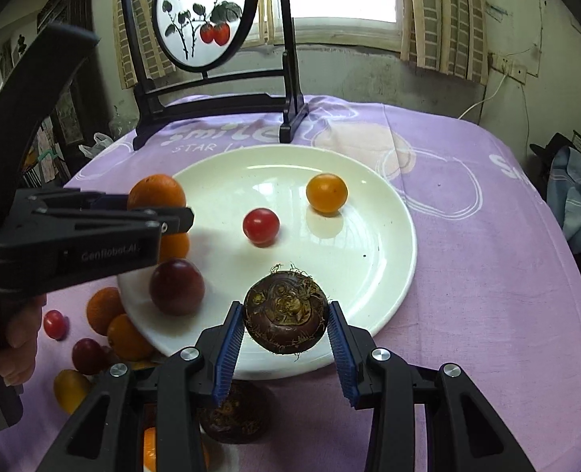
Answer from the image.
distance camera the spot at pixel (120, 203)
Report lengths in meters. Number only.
0.151

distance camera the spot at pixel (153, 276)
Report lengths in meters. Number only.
0.150

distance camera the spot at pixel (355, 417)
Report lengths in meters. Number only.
0.117

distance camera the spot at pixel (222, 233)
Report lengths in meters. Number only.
0.228

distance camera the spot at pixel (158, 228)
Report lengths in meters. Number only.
0.095

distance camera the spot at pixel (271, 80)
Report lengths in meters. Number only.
0.915

